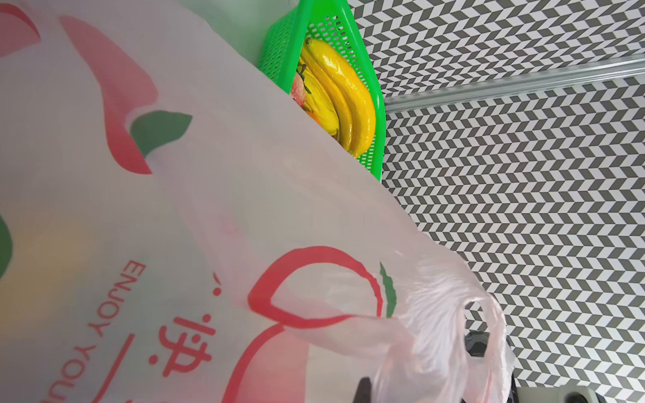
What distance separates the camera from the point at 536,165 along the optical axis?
0.681 meters

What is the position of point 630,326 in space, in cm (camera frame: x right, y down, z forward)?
(73.0, 27.4, 53.7)

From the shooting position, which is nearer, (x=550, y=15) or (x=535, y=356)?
(x=550, y=15)

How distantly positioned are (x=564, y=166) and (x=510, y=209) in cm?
16.0

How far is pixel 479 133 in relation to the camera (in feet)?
2.526

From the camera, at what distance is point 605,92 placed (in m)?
0.621

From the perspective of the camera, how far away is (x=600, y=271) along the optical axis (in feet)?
1.907

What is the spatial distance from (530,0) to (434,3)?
173 mm

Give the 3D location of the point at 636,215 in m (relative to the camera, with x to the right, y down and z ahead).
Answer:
(0.743, 0.026, 0.559)

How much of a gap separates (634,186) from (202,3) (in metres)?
0.912

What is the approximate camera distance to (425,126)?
2.809 ft

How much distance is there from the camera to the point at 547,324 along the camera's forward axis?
62.6cm

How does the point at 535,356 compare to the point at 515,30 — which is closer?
the point at 515,30

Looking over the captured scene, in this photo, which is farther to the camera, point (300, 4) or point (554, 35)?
point (554, 35)

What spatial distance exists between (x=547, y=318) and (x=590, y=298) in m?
0.107

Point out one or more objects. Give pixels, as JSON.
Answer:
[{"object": "green mesh basket", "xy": [323, 21]}]

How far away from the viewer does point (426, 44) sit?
2.129ft

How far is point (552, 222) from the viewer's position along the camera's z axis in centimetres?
64.7
